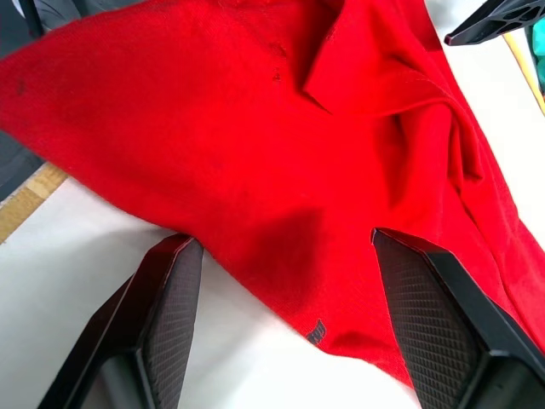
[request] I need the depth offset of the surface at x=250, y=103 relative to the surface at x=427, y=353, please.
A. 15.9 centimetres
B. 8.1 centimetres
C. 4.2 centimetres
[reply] C
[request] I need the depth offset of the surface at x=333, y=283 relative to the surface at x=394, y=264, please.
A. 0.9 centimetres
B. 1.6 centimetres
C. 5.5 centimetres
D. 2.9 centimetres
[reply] D
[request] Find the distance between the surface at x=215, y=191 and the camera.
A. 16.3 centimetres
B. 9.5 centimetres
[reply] B
